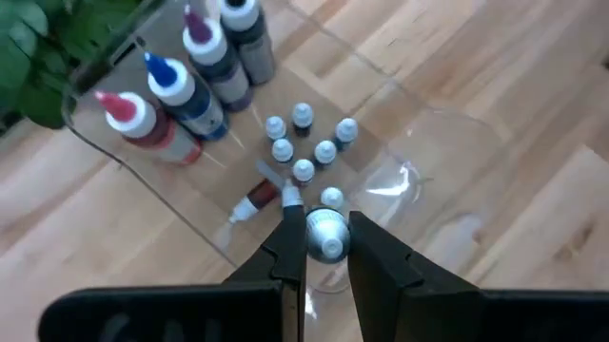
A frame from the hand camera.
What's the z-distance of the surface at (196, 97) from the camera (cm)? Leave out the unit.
22.1

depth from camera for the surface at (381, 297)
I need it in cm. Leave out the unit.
7.1

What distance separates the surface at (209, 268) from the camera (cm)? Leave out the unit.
27.6

